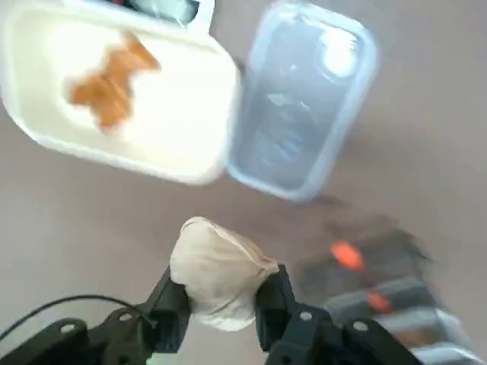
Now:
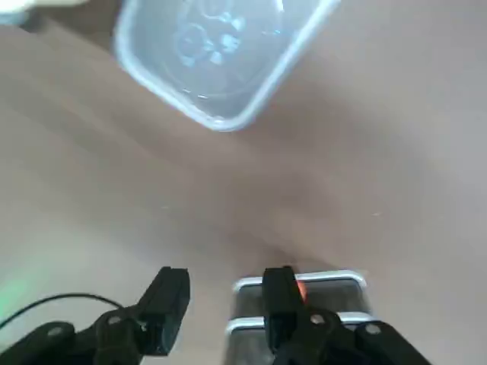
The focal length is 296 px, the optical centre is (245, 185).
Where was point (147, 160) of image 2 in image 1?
[249, 227]
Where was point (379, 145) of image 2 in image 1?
[406, 180]
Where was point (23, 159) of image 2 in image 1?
[168, 245]
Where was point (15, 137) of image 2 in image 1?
[162, 232]
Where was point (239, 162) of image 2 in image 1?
[312, 214]
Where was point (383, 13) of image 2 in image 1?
[381, 105]
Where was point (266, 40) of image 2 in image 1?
[313, 138]
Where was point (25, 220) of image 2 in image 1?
hidden
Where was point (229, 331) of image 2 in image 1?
hidden
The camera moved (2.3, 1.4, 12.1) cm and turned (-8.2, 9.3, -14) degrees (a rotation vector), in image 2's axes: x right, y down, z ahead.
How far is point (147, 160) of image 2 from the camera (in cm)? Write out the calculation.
In image 1: (249, 227)
Lens distortion: small
Without the rotation = (249, 227) rotated by (8.2, -9.3, 14) degrees = (196, 179)
Shift in x = 196 - 147 = 49 px
Pixels from centre = 196 - 245 = -49 px
Depth = (focal length * move right - pixels from centre * move ahead) / shift = (296 * 2.3 - (-49) * 12.1) / 49 = (680.8 - (-592.9)) / 49 = 1273.7 / 49 = 26.0 cm
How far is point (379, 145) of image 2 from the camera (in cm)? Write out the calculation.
In image 1: (406, 180)
Lens distortion: small
Without the rotation = (406, 180) rotated by (8.2, -9.3, 14) degrees = (351, 171)
Shift in x = 351 - 379 = -28 px
Pixels from centre = 351 - 245 = 106 px
Depth = (focal length * move right - pixels from centre * move ahead) / shift = (296 * 2.3 - 106 * 12.1) / (-28) = (680.8 - 1282.6) / (-28) = -601.8 / (-28) = 21.5 cm
